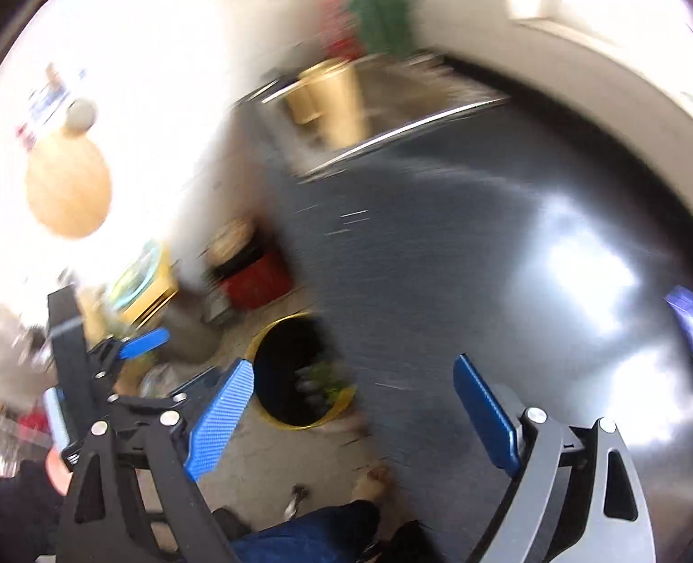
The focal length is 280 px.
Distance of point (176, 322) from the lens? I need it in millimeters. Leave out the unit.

988

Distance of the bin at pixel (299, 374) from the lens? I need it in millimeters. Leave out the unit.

744

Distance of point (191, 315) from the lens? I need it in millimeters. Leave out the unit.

1082

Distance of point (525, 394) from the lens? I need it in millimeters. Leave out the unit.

185

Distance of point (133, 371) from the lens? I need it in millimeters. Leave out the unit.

943

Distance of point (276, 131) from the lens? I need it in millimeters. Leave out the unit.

511

